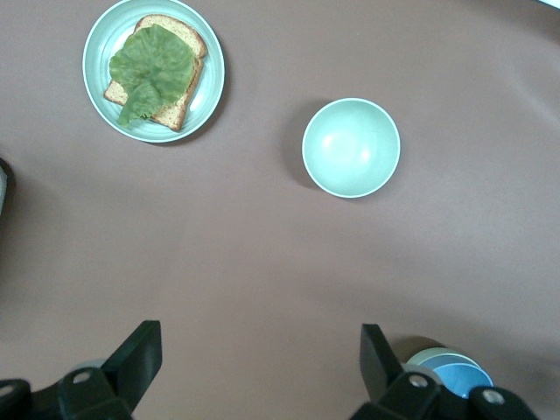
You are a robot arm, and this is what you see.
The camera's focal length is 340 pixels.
- how far left or right do the fingers have to go to be in line with the green bowl at pixel x=351, y=148
(A) left 11 centimetres
(B) right 11 centimetres
- B
